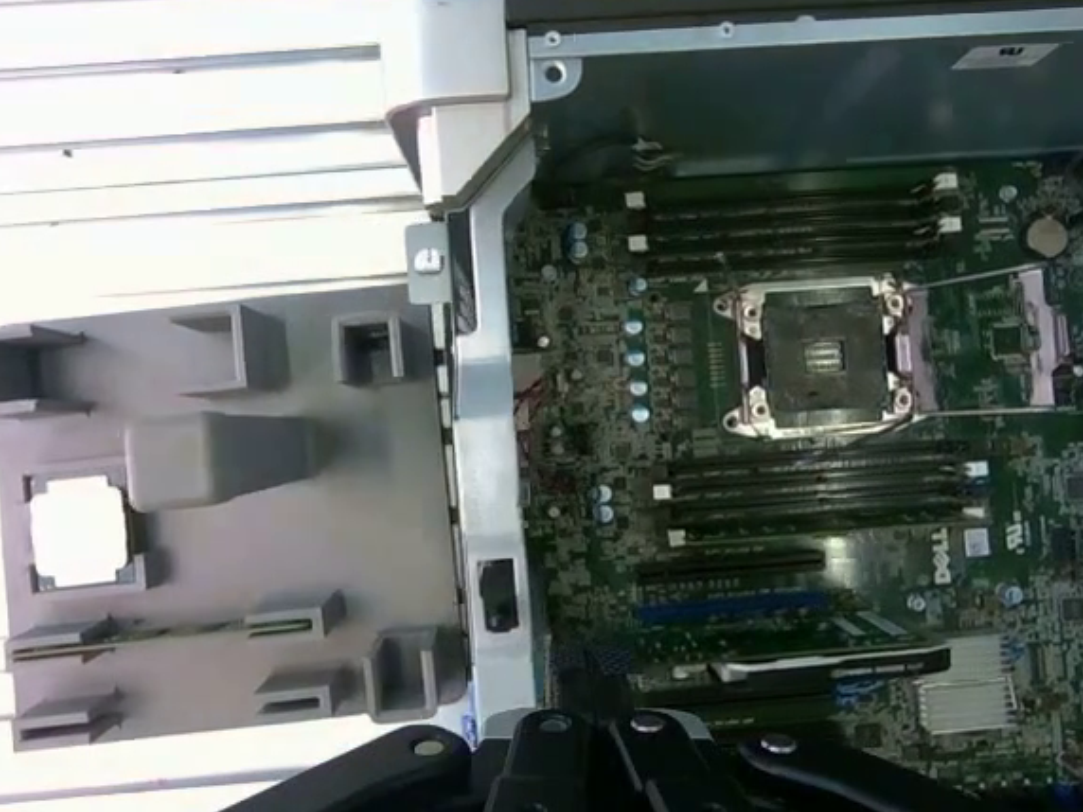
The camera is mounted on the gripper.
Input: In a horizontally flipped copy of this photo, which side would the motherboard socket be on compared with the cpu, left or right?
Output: left
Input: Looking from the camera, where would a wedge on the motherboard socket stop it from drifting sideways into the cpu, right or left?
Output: left
